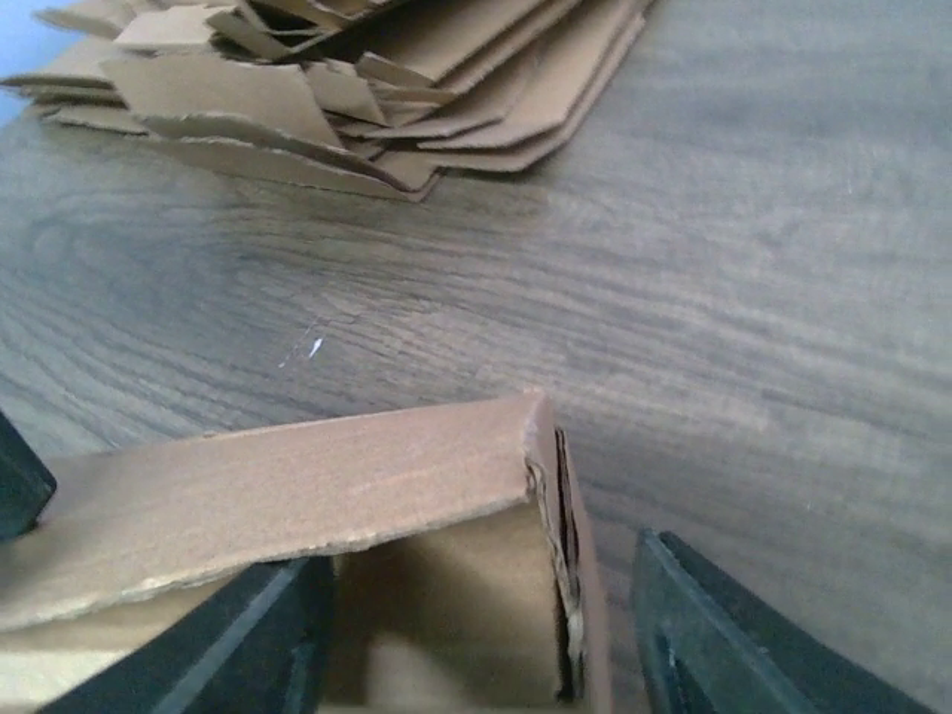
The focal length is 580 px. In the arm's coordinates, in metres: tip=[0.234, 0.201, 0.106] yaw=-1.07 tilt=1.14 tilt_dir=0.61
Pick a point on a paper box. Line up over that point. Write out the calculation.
Paper box: at (448, 509)
Going straight down, the gripper lands at: (482, 566)
Offset right in the image ≈ 0.000 m
Offset up in the image ≈ 0.000 m
Image right, in the arm's axes = (cos(yaw), sin(yaw)) = (cos(-1.07), sin(-1.07)) = (0.480, -0.877)
Image up, in the arm's axes = (-sin(yaw), cos(yaw)) = (0.877, 0.480)
Move = offset right * image right + offset up * image up = 0.000 * (0.480, -0.877) + 0.000 * (0.877, 0.480) = (0.000, 0.000) m
Target = tip + move = (0.234, 0.201) + (0.000, 0.000) = (0.234, 0.201) m
Distance to move = sqrt(0.000^2 + 0.000^2) = 0.000 m
Lined up before the move (within 0.02 m)? 0.000 < 0.02, so yes
